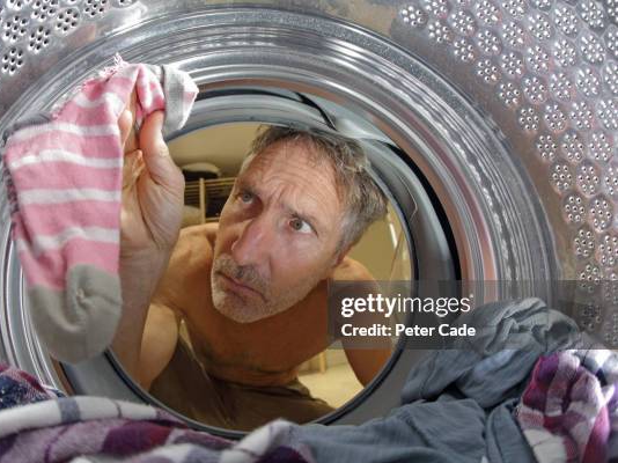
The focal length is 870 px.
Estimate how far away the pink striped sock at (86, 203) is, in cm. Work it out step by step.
Edge pixels: (166, 65), (63, 361)
True size ≈ 25.6 cm
Apparent size = √((166 - 63)² + (361 - 65)²) = 313 px
Distance = focal length × true size / apparent size = 870 × 25.6 / 313 = 71.2 cm
